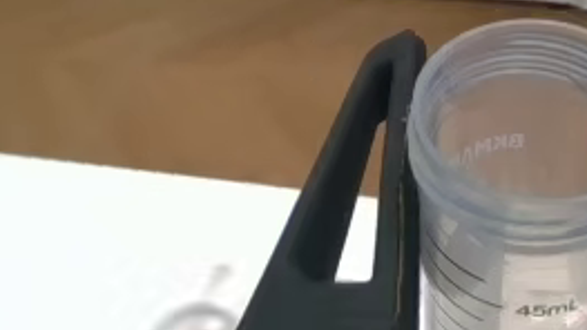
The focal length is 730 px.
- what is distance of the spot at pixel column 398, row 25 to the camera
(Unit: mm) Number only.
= 1668
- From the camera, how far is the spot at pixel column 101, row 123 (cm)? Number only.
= 159.1
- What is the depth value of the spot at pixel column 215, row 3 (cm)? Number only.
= 182.7
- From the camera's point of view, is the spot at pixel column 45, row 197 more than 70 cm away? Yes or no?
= No
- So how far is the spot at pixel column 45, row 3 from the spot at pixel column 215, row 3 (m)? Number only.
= 0.422
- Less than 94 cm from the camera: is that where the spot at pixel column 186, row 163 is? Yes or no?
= No
